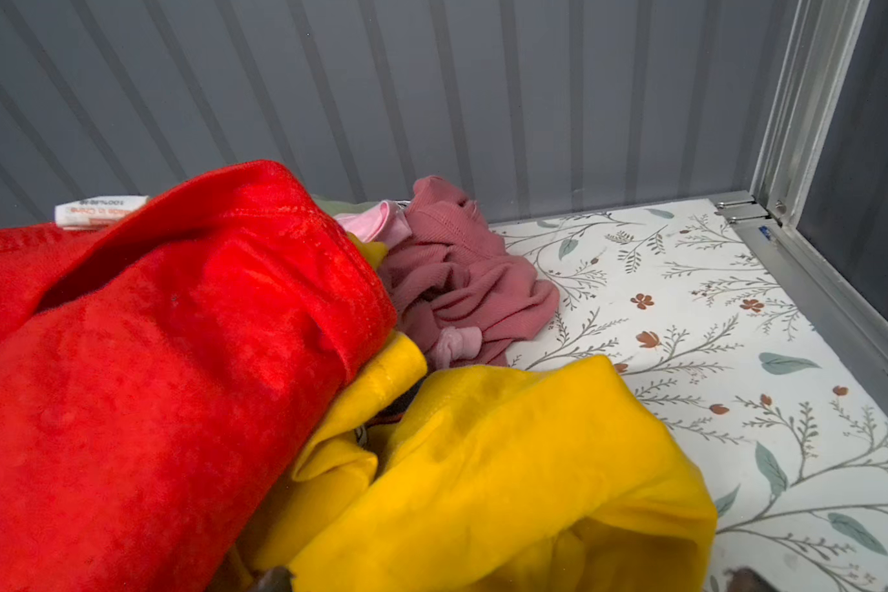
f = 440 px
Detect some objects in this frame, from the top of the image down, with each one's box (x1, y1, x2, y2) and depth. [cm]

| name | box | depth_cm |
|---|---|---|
| red cloth garment | [379, 176, 559, 366] | 26.2 |
| pink cloth garment | [333, 201, 412, 249] | 25.7 |
| pink cloth garment | [428, 326, 482, 370] | 24.5 |

